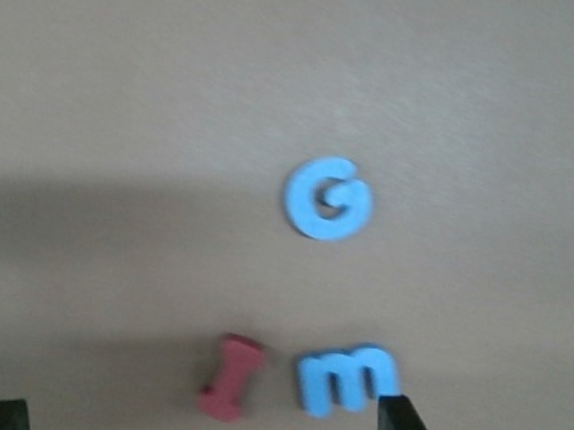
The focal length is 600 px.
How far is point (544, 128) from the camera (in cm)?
24.0
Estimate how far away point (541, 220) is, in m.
0.241
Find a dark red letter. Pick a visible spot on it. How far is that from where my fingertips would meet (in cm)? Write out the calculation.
Where the fingertips would meet: pixel (205, 407), depth ≈ 16.4 cm
Dark red letter: pixel (234, 377), depth ≈ 23.1 cm
Forward = object depth - fingertip depth = 23.1 - 16.4 = 6.7 cm
Right of the fingertips ≈ 0.7 cm
Down from the fingertips ≈ 1.2 cm
Straight-line distance = √(forward² + right² + down²) = √(6.7² + 0.7² + 1.2²) = 6.8 cm
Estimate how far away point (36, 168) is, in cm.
23.3
